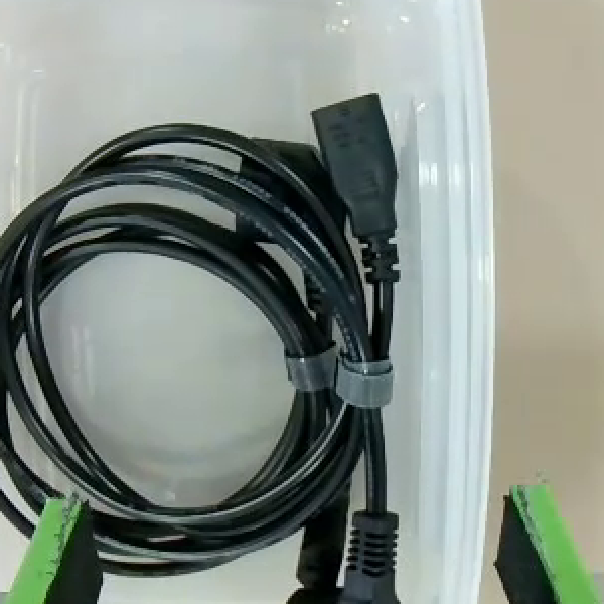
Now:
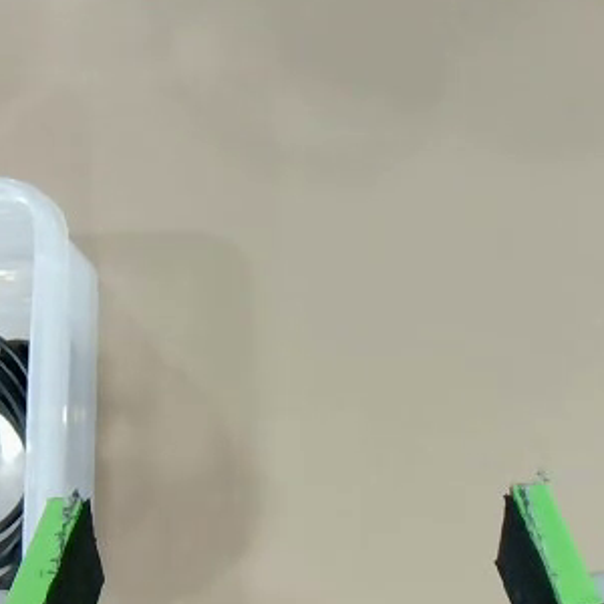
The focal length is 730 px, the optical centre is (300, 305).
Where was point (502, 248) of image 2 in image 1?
out of view
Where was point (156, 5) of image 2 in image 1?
out of view
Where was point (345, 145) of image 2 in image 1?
out of view
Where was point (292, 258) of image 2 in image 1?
out of view
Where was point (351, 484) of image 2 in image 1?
out of view
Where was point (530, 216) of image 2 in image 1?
out of view
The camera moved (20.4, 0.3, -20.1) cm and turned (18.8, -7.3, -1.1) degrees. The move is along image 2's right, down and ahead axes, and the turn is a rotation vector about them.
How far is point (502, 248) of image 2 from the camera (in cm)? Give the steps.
Match in image 1: out of view, so can't triangulate
Depth by eye ≈ 45.9 cm
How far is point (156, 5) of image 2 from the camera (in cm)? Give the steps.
Match in image 1: out of view, so can't triangulate
Depth by eye ≈ 53.9 cm
